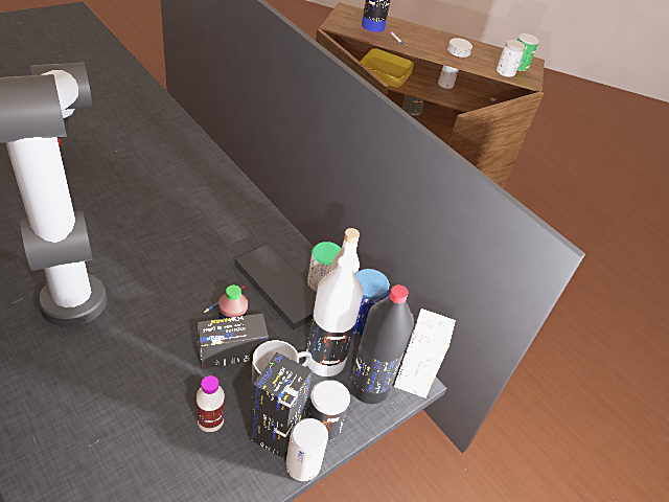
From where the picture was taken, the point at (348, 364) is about 133.4 cm away.
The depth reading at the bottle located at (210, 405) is 111.9 cm.
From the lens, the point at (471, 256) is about 156.0 cm away.
